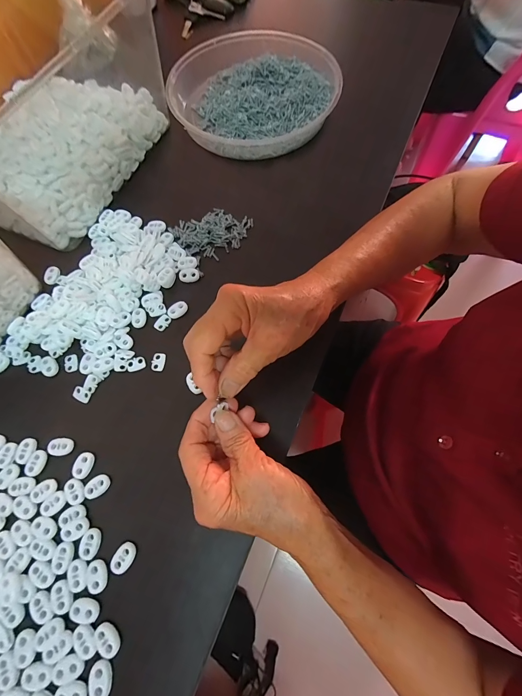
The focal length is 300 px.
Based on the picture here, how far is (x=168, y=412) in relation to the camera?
0.29 metres

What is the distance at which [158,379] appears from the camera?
0.986 feet

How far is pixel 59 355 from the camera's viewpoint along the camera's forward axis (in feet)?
1.03

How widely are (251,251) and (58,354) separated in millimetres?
240

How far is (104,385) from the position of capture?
0.985 feet

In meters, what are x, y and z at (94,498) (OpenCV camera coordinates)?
(-0.146, 0.132, 0.261)

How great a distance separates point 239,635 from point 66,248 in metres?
1.01

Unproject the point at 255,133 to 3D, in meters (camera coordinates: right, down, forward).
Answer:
(-0.008, -0.296, 0.412)

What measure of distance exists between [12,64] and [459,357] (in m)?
0.73

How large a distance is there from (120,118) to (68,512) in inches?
17.68

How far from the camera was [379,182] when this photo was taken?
400 millimetres

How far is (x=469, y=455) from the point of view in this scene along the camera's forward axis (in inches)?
9.13

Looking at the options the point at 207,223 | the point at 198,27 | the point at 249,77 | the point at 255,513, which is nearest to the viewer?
the point at 255,513

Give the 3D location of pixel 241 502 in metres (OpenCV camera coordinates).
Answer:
(-0.012, 0.100, 0.192)

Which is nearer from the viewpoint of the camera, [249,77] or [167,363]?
[167,363]

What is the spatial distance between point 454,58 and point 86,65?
89.5cm

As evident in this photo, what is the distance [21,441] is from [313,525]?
27.6 centimetres

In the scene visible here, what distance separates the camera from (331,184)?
0.41 m

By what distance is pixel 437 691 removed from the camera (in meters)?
0.21

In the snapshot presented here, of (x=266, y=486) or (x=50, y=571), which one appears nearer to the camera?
(x=266, y=486)

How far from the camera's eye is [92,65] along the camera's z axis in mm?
480

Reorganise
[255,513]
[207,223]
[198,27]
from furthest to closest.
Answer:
[198,27], [207,223], [255,513]

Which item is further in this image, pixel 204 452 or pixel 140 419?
pixel 140 419
